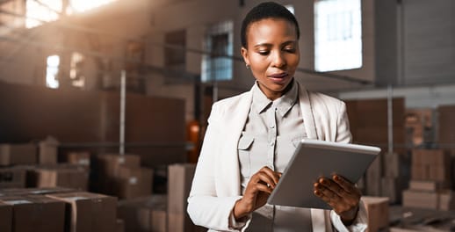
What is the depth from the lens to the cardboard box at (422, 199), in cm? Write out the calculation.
Edge pixels: (402, 197), (438, 200)
Actual span parallel to the image plane ≈ 36.9 cm
Apparent span = √((438 − 402)² + (200 − 197)²) = 36 px
Focal length ≈ 420 px
Distance from the camera = focal length × actual span ÷ apparent span = 420 × 36.9 ÷ 36 = 430.5 cm
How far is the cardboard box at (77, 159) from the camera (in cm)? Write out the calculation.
Edge pixels: (67, 158), (90, 158)
Actual span parallel to the image plane ≈ 23.7 cm
Apparent span = 90 − 67 = 23 px
Distance from the camera = focal length × actual span ÷ apparent span = 420 × 23.7 ÷ 23 = 432.8 cm
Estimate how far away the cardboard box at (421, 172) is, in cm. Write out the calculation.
Edge pixels: (411, 172), (429, 172)
Actual span parallel to the image plane ≈ 21.1 cm
Apparent span = 429 − 411 = 18 px
Distance from the camera = focal length × actual span ÷ apparent span = 420 × 21.1 ÷ 18 = 492.3 cm
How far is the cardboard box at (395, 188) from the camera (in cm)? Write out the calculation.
Edge pixels: (393, 177), (393, 203)
Actual span parallel to the image plane ≈ 28.4 cm
Apparent span = 203 − 177 = 26 px
Distance from the camera = focal length × actual span ÷ apparent span = 420 × 28.4 ÷ 26 = 458.8 cm
